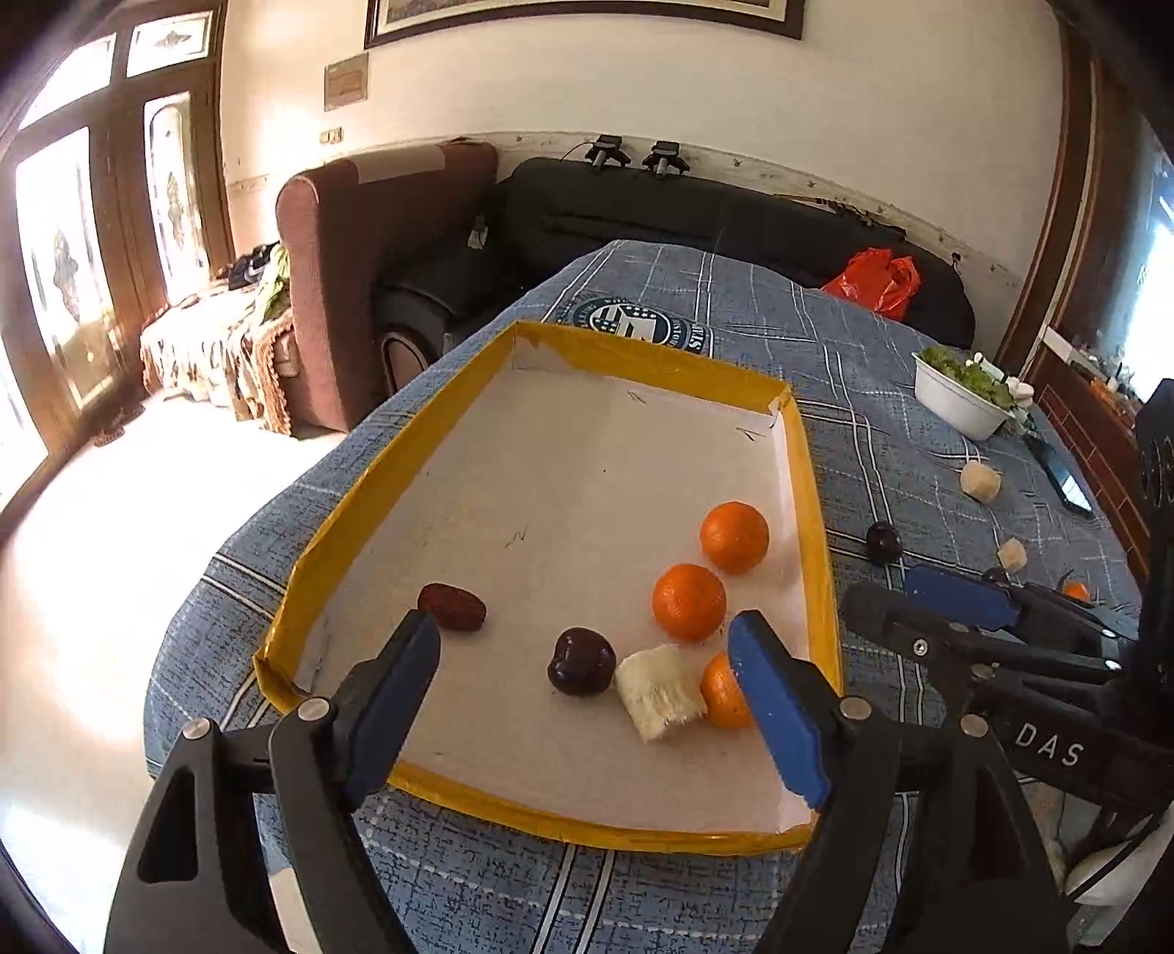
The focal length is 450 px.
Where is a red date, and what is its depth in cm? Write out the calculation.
Position in the image: (453, 607)
Endpoints: (417, 597), (485, 620)
Size in the image = sqrt((485 - 417)^2 + (620 - 597)^2) = 72 px
True size: about 3.2 cm
Distance from the camera = focal length * true size / size in the image = 450 * 3.2 / 72 = 20.0 cm
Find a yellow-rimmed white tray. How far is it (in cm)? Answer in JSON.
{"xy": [645, 359], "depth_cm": 34.4}
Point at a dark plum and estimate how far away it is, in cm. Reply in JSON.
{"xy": [582, 660], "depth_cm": 17.0}
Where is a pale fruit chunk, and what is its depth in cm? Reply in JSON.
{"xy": [659, 690], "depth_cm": 15.8}
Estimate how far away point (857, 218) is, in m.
1.214
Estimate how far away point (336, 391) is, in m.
1.265
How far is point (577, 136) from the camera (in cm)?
137.0
